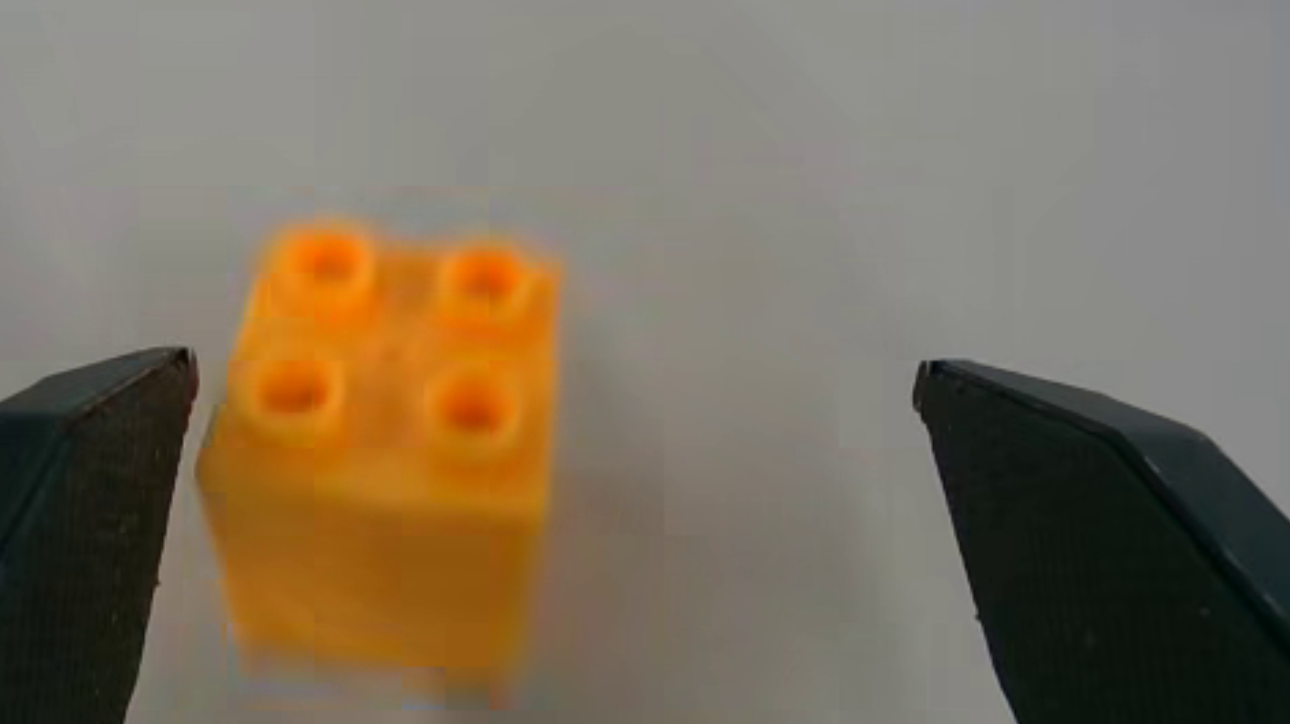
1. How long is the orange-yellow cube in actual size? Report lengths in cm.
approximately 4.5 centimetres
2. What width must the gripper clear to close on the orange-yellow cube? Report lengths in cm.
approximately 3.2 centimetres
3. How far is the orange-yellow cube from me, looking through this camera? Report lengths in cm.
approximately 9.7 centimetres
